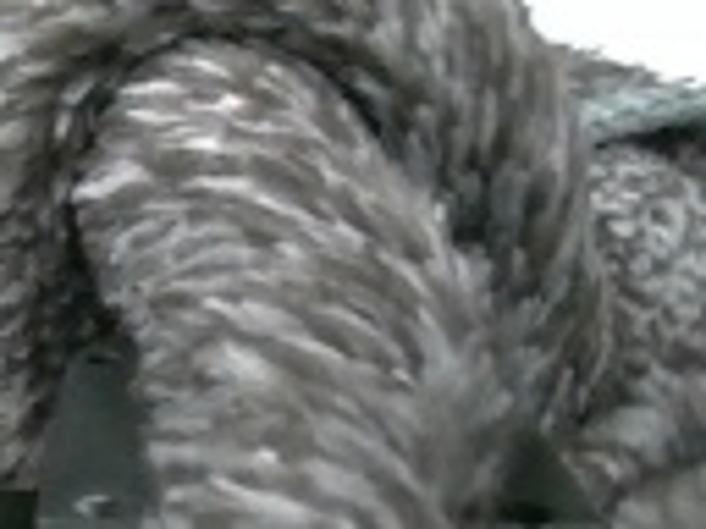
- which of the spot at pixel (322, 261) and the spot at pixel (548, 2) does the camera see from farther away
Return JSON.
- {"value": "spot at pixel (548, 2)"}
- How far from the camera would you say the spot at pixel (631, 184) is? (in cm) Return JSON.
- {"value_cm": 12.1}
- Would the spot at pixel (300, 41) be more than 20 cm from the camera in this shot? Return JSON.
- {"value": false}
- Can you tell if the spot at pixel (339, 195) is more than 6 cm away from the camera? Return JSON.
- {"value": true}
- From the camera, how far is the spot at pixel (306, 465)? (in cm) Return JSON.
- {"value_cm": 7.3}
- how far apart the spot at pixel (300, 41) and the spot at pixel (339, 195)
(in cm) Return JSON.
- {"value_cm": 1.3}
